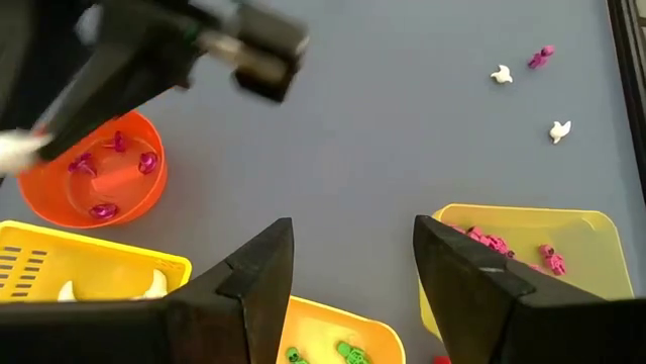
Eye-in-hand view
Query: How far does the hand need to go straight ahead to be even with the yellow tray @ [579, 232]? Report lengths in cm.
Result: Around 20.7 centimeters
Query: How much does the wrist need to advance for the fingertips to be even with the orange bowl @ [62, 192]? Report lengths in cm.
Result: Around 19.0 centimeters
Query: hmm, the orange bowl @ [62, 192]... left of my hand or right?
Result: Left
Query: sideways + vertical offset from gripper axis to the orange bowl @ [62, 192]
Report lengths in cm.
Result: Left: 26.0 centimeters; down: 6.3 centimeters
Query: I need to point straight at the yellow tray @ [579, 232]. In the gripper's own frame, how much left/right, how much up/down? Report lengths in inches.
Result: Right: 10.3 inches; down: 4.5 inches
